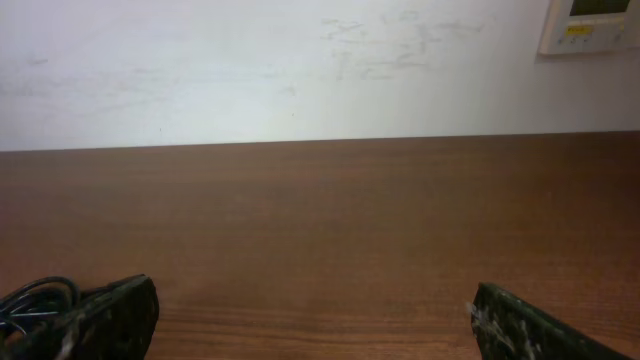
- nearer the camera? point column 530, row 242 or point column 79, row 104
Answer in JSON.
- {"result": "point column 530, row 242"}
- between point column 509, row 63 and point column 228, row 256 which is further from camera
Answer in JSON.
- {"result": "point column 509, row 63"}
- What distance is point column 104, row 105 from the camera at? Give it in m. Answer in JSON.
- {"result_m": 0.62}
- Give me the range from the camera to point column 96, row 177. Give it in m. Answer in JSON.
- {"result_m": 0.55}
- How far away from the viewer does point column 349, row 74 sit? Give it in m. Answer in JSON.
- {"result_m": 0.57}
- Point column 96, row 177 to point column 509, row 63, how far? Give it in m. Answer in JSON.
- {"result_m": 0.73}
